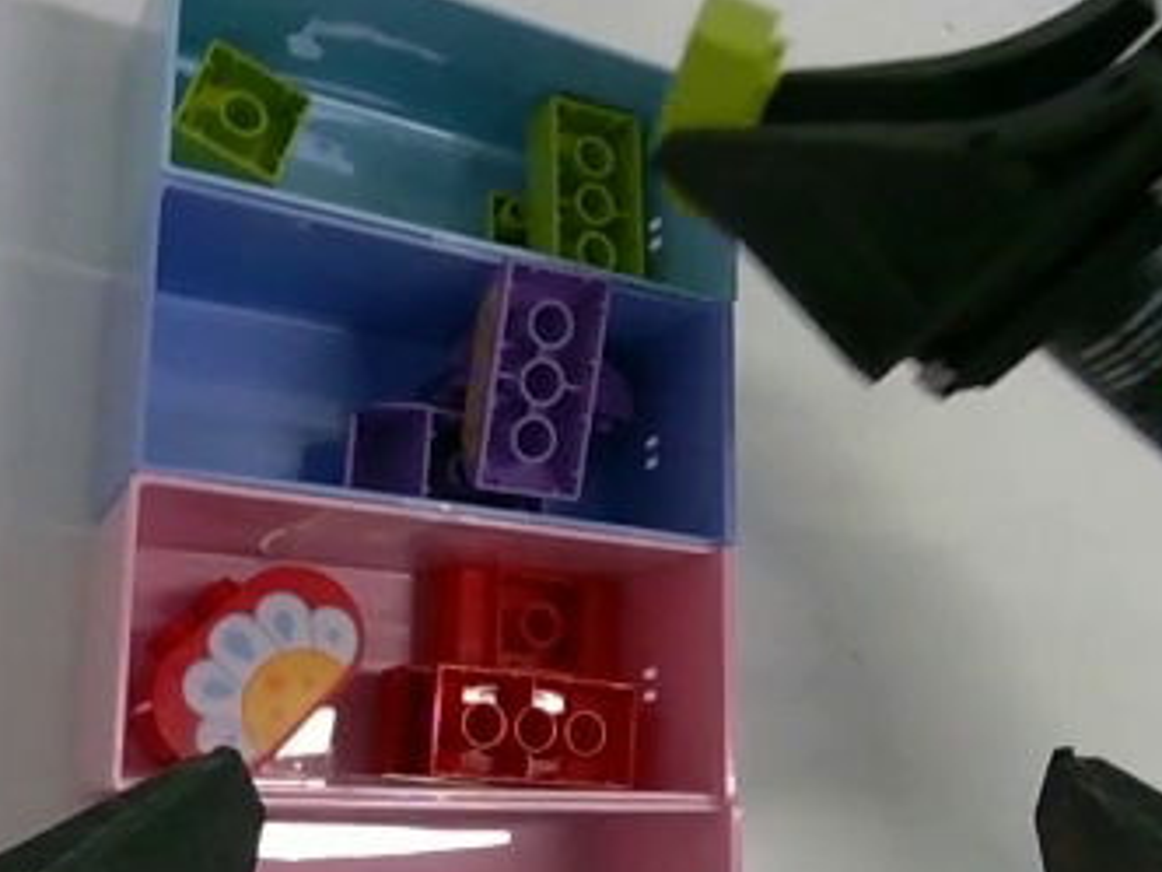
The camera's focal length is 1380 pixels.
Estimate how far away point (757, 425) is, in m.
0.507
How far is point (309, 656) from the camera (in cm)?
36.9
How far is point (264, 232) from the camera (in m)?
0.358
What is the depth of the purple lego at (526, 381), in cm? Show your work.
Actual size ≈ 3.6 cm
Endpoints: (472, 374), (597, 391)
Size in the image = √((597 − 472)² + (391 − 374)²) = 126 px
Distance = focal length × actual size ÷ size in the image = 1380 × 3.6 ÷ 126 = 39.4 cm
